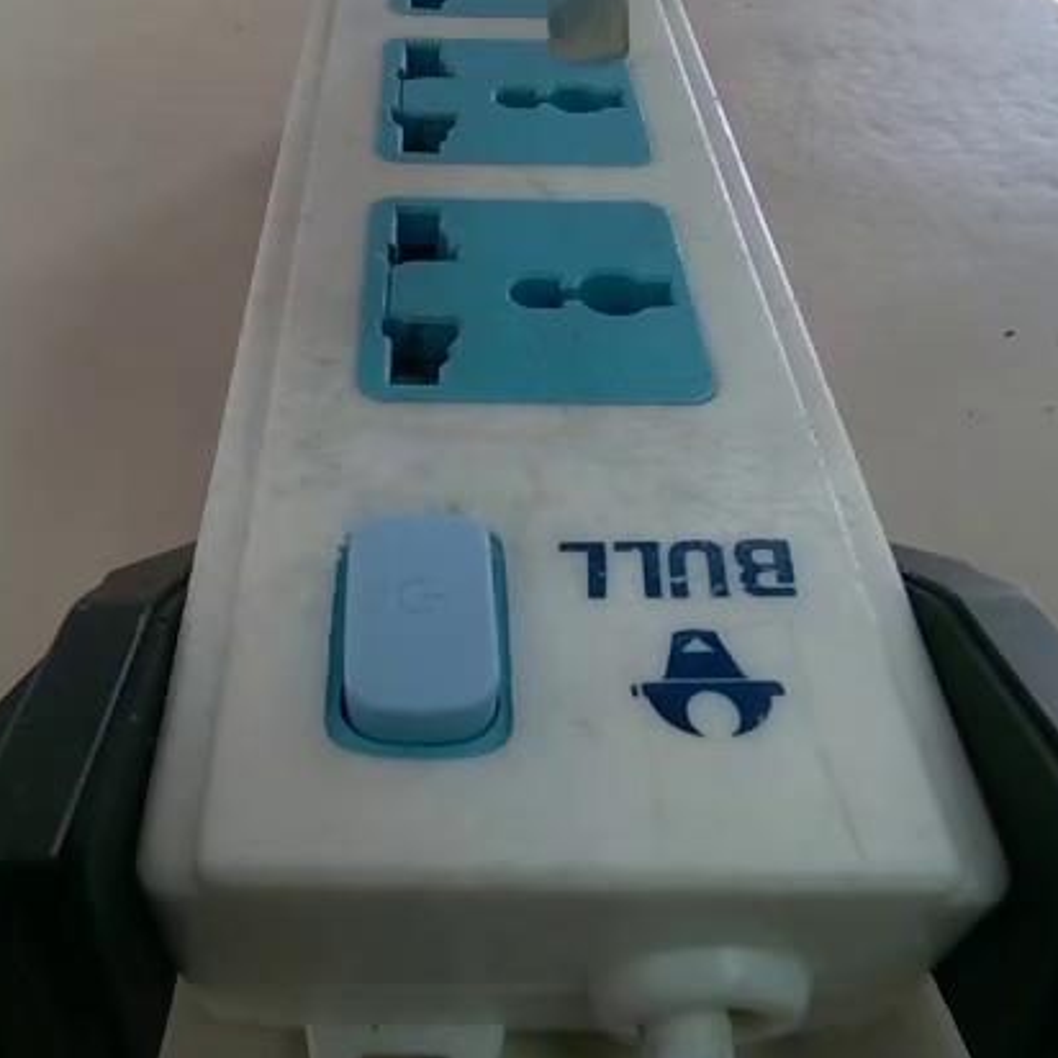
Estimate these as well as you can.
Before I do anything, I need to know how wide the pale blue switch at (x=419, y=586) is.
The pale blue switch at (x=419, y=586): about 1.1 cm.

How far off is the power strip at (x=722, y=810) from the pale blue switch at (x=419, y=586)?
Roughly 2.5 cm.

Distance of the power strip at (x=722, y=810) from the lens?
Around 6.4 cm.

